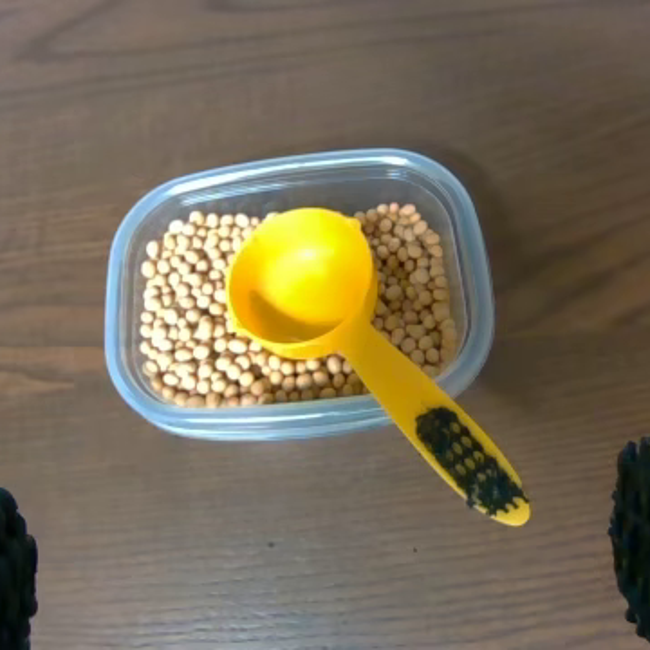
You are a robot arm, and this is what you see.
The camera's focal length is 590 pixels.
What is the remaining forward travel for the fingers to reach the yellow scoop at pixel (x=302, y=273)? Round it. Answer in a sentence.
The yellow scoop at pixel (x=302, y=273) lies ahead of the gripper tips, along the gripper axis, by 7 in.
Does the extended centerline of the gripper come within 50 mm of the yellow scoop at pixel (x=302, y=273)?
yes
